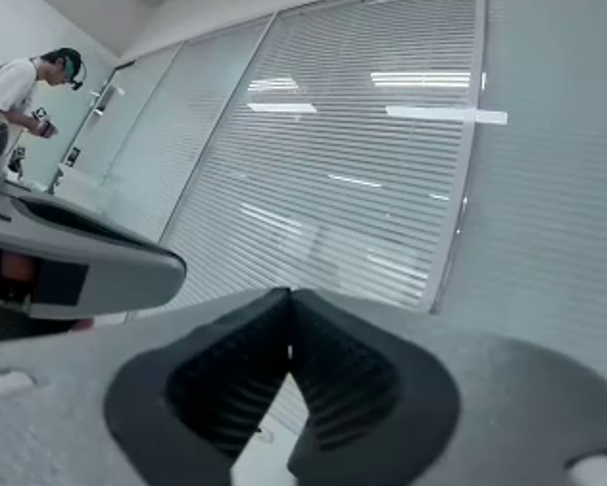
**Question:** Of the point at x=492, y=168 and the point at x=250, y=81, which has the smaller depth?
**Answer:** the point at x=492, y=168

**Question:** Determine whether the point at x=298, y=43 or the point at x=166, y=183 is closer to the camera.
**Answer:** the point at x=298, y=43

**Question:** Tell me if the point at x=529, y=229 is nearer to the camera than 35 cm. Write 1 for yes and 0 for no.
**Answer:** 0

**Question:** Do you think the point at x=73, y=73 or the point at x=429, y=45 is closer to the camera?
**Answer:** the point at x=429, y=45

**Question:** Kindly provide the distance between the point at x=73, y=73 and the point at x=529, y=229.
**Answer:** 218.7 cm

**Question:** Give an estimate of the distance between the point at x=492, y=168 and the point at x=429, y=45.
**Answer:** 52.0 cm

